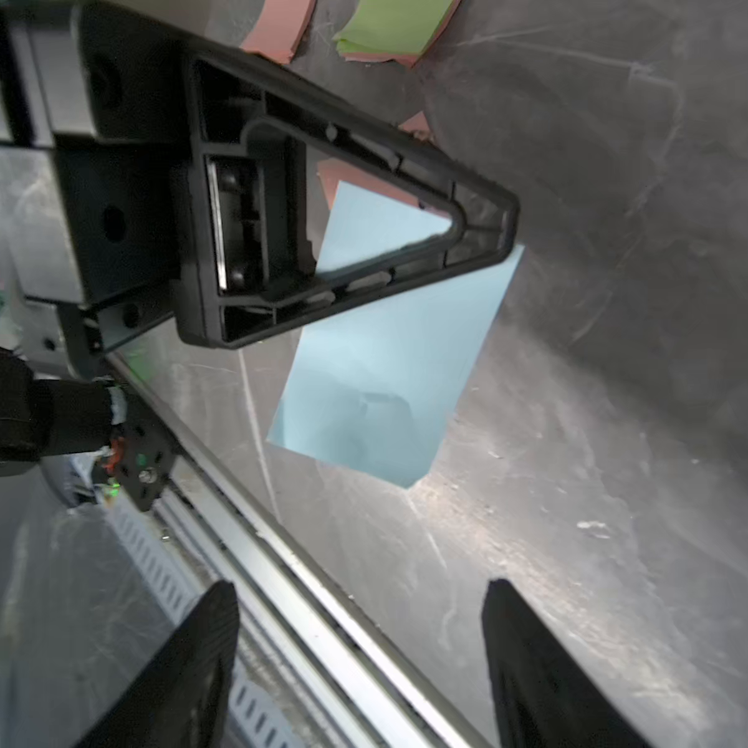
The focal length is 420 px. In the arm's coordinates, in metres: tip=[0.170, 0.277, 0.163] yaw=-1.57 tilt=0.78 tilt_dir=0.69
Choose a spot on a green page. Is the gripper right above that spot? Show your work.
Green page: at (393, 27)
Where the gripper would land: (499, 498)
Offset right in the picture ≈ -0.054 m
Offset up in the picture ≈ 0.272 m
Picture right, in the arm's axes = (cos(yaw), sin(yaw)) = (cos(-1.57), sin(-1.57)) = (0.001, -1.000)
Picture up, in the arm's axes = (-sin(yaw), cos(yaw)) = (1.000, 0.001)
Move = offset right * picture right + offset up * picture up = -0.054 * (0.001, -1.000) + 0.272 * (1.000, 0.001) = (0.272, 0.054) m
Target = tip + move = (0.170, 0.277) + (0.272, 0.054) = (0.442, 0.331) m
Distance to move = sqrt(0.272^2 + 0.054^2) = 0.277 m
Lined up (within 0.02 m)? 0.277 >= 0.02, so no
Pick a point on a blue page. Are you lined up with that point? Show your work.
Blue page: at (384, 359)
Where the gripper would land: (499, 498)
Offset right in the picture ≈ -0.002 m
Offset up in the picture ≈ 0.055 m
Picture right, in the arm's axes = (cos(yaw), sin(yaw)) = (cos(-1.57), sin(-1.57)) = (0.001, -1.000)
Picture up, in the arm's axes = (-sin(yaw), cos(yaw)) = (1.000, 0.001)
Move = offset right * picture right + offset up * picture up = -0.002 * (0.001, -1.000) + 0.055 * (1.000, 0.001) = (0.055, 0.002) m
Target = tip + move = (0.170, 0.277) + (0.055, 0.002) = (0.225, 0.279) m
Distance to move = sqrt(0.055^2 + 0.002^2) = 0.055 m
Lined up (within 0.02 m)? 0.055 >= 0.02, so no
